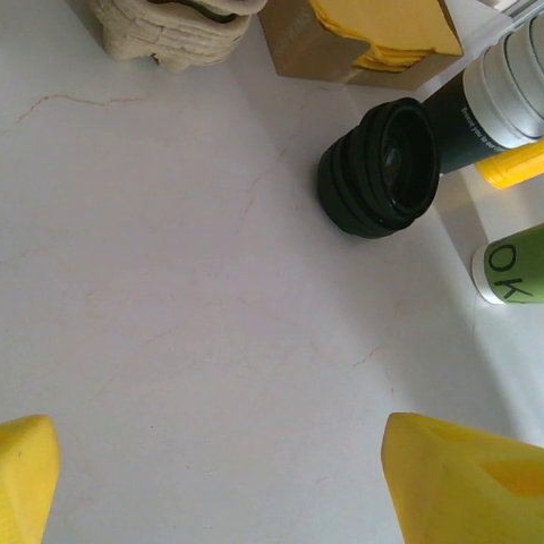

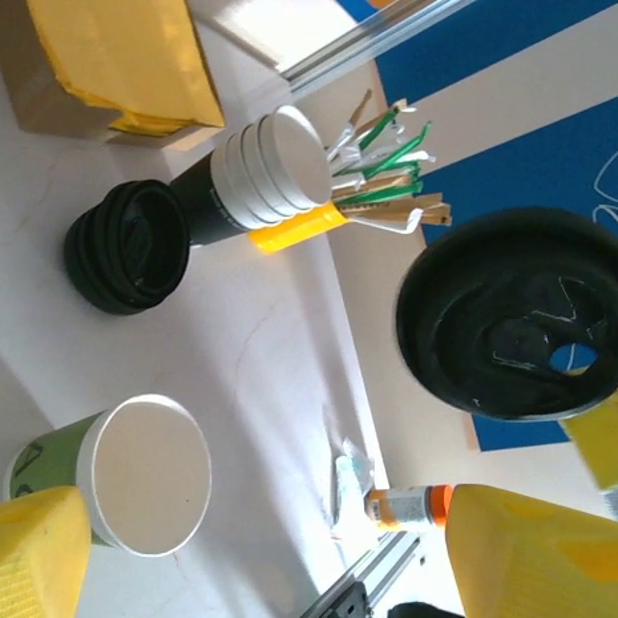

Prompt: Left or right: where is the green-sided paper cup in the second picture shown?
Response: Left.

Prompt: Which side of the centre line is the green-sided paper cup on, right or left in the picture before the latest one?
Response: Right.

